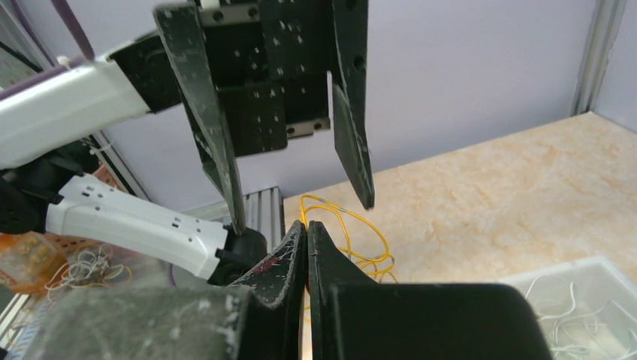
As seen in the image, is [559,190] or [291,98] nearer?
[291,98]

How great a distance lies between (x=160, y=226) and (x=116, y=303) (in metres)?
0.406

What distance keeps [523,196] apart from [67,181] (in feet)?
2.221

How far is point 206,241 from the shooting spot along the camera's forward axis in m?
0.411

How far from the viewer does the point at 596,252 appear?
0.452 meters

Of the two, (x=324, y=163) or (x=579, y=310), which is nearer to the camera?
(x=579, y=310)

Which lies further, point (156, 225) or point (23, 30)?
point (23, 30)

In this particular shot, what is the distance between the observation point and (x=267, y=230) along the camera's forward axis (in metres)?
0.659

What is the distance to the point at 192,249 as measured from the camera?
404mm

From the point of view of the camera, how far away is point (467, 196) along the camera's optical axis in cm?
59.6

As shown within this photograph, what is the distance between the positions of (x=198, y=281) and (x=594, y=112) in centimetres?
90.4

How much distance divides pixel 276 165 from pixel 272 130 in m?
0.525

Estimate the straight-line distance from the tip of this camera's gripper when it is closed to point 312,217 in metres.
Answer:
0.514

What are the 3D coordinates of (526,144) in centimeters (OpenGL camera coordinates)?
(43.2, 7.9, -66.8)

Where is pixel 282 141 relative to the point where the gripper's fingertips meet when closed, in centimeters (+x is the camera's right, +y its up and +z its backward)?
(-2.1, 4.9, -7.8)

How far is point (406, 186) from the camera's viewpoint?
26.01 inches

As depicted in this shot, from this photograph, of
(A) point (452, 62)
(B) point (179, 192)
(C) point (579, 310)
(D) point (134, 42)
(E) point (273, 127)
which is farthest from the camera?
(B) point (179, 192)

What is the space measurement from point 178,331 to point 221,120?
0.500ft

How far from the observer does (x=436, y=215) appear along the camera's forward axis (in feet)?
1.899

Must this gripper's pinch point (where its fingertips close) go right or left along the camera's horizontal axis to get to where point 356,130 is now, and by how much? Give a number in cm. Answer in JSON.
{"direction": "right", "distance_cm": 2.5}

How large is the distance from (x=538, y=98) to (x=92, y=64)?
0.824 meters

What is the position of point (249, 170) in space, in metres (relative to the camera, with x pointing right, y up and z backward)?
(-0.159, 0.026, -0.741)

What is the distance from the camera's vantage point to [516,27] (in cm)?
62.9

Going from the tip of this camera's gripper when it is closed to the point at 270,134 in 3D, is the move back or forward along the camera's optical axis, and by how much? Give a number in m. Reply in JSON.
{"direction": "forward", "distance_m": 0.073}

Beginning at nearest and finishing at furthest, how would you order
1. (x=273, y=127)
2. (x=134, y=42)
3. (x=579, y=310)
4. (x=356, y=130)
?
(x=356, y=130), (x=273, y=127), (x=134, y=42), (x=579, y=310)

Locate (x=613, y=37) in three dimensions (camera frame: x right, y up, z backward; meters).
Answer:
(0.581, 0.285, -0.634)

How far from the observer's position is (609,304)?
358mm
